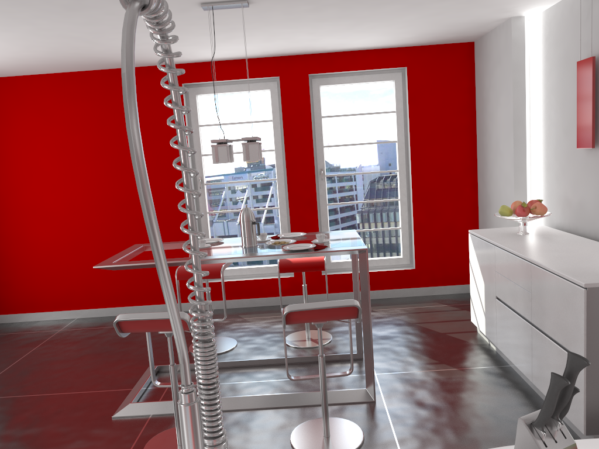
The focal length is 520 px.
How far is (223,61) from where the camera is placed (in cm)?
529

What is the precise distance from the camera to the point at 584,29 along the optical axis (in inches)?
141

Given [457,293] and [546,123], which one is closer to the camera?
[546,123]

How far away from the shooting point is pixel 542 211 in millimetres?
3777

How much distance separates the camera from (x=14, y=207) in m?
5.51

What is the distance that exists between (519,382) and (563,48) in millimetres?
2474

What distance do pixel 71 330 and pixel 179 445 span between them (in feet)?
9.26

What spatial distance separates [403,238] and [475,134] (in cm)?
132

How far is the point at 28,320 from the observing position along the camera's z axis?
5.66 m

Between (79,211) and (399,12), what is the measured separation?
12.4 feet

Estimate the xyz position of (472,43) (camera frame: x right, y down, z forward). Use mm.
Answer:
(1744, -1827, 5234)

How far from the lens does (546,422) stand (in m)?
0.97

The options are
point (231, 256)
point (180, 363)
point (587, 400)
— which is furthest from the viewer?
point (231, 256)

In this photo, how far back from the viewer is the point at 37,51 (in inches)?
170

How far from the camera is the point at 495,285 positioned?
3.74 metres

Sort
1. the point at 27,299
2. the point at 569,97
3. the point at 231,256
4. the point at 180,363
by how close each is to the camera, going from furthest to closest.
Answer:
1. the point at 27,299
2. the point at 569,97
3. the point at 231,256
4. the point at 180,363

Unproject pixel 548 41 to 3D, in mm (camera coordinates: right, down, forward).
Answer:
(1979, -1454, 4125)

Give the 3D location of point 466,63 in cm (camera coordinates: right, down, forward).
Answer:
(169, -164, 526)

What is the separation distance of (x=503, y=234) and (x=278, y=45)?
2.57 meters

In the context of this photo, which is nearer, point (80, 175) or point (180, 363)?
point (180, 363)

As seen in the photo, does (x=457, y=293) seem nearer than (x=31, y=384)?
No

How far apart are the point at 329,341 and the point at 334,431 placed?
56.6 inches

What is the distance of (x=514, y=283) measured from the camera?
134 inches
